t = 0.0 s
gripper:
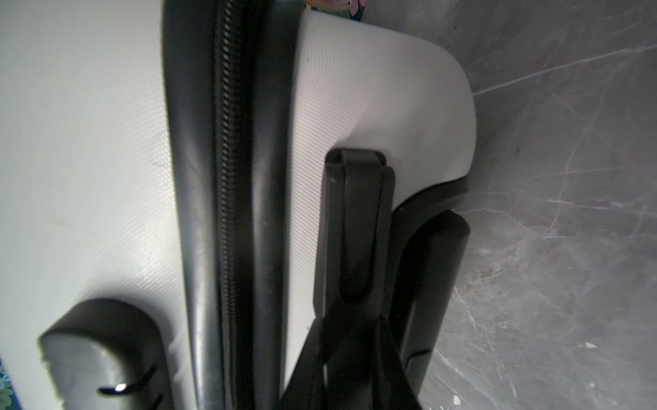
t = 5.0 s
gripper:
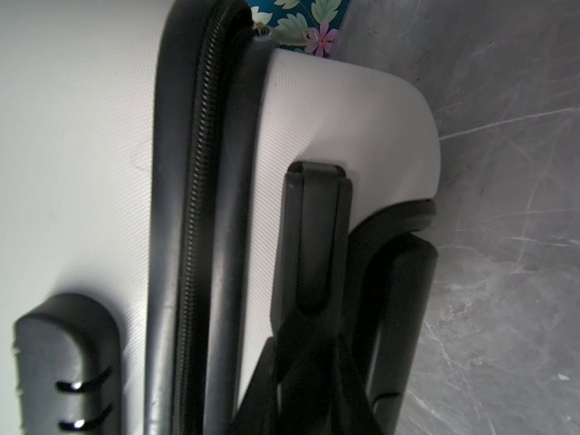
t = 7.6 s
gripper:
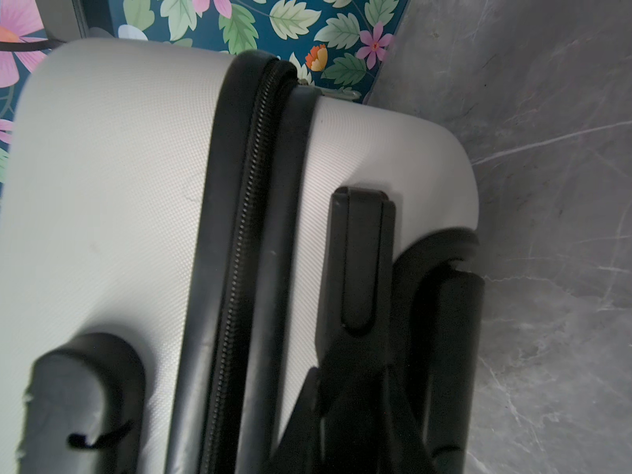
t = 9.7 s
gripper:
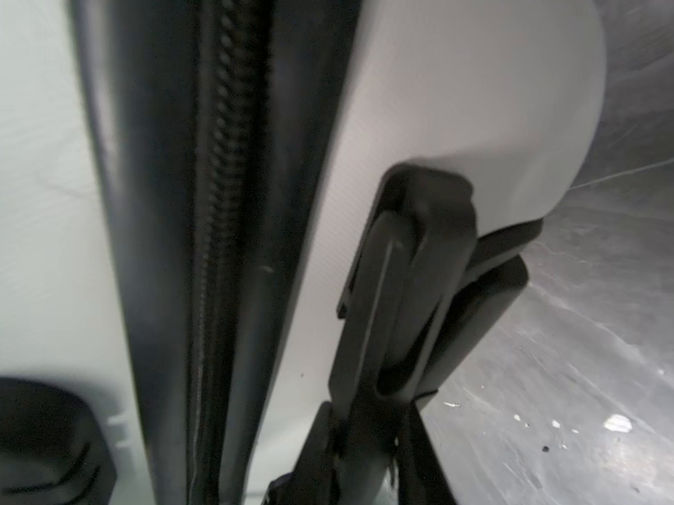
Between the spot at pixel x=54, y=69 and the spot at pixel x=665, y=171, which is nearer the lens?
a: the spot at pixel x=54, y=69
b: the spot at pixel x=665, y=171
a
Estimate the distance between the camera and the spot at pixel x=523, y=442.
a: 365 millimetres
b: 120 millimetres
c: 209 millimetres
c
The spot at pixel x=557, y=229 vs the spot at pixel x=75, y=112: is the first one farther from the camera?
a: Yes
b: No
a
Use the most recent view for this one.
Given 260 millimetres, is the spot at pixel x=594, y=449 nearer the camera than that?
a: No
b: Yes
b
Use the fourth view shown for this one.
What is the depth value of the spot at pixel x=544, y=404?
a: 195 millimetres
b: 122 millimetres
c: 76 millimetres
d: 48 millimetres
a
